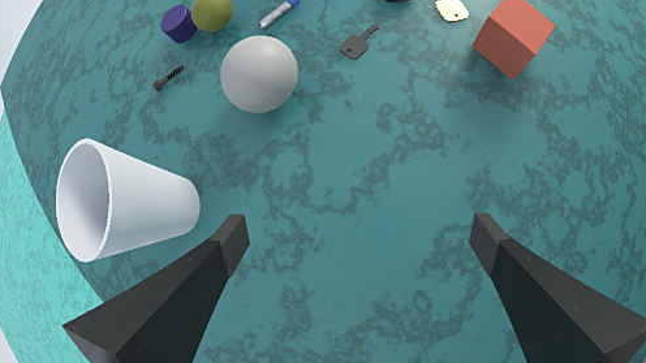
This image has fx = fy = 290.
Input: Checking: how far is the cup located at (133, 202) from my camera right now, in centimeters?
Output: 14.8
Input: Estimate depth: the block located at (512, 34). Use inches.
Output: 6.2
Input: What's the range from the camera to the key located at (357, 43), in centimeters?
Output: 22.4
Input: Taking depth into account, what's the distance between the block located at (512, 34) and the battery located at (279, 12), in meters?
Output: 0.204
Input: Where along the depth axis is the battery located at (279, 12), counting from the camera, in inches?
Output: 9.2
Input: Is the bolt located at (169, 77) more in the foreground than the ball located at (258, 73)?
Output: No.
